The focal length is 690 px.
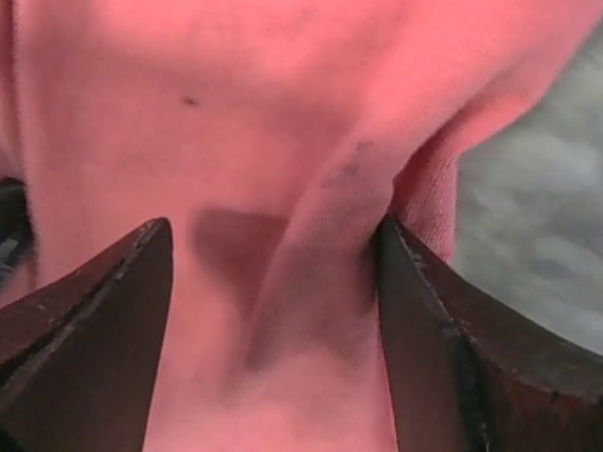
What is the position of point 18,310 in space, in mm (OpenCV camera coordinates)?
(-40, 12, 98)

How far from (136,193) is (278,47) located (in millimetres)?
51

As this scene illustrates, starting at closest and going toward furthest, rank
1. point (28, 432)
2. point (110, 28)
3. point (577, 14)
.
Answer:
point (28, 432) < point (577, 14) < point (110, 28)

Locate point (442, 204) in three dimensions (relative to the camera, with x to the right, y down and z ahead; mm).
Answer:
(29, -5, 139)

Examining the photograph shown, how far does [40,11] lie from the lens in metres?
0.137

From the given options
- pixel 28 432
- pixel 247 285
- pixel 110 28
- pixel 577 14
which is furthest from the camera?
pixel 247 285

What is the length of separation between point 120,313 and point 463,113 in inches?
2.80

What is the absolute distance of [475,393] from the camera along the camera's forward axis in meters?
0.072

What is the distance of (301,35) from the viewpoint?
0.127 metres

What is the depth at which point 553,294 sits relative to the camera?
148mm

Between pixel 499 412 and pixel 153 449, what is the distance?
14.9 centimetres

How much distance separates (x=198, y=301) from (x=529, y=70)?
9.2 centimetres

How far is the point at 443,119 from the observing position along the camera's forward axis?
12.6cm

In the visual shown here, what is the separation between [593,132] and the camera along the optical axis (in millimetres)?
130

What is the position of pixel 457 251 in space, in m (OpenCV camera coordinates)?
(0.034, 0.005, 0.150)

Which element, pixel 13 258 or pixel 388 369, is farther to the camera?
pixel 13 258

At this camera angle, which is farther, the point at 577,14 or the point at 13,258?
the point at 13,258

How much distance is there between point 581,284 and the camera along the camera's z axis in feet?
0.477

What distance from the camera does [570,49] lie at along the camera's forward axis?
121 mm

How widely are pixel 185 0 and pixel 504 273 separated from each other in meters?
0.088

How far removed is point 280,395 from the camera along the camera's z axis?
171 millimetres

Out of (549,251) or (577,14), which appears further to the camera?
(549,251)

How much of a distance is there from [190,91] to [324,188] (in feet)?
0.112
